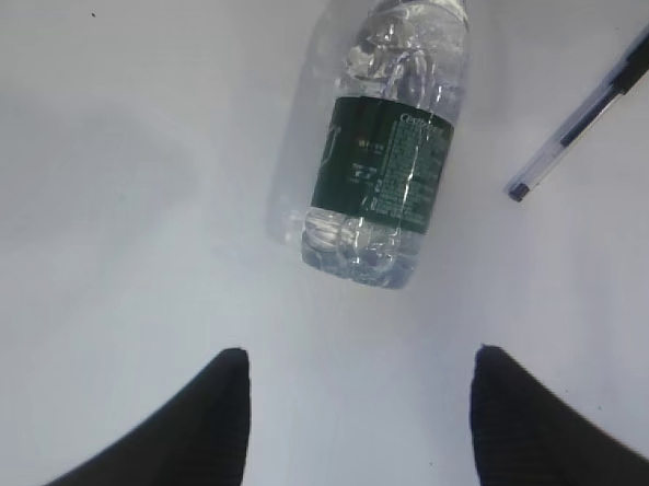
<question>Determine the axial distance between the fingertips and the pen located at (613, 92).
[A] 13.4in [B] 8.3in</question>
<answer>[B]</answer>
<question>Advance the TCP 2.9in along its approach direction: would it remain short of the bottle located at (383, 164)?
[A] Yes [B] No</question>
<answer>[A]</answer>
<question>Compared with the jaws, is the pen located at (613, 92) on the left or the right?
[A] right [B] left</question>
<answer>[A]</answer>
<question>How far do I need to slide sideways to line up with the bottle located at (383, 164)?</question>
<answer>right: 0.5in</answer>
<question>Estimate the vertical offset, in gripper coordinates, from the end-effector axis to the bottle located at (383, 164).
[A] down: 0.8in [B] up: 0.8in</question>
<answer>[B]</answer>
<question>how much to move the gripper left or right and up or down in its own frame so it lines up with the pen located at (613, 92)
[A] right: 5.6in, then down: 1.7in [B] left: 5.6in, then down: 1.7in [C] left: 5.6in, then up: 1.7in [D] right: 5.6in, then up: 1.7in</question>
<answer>[D]</answer>
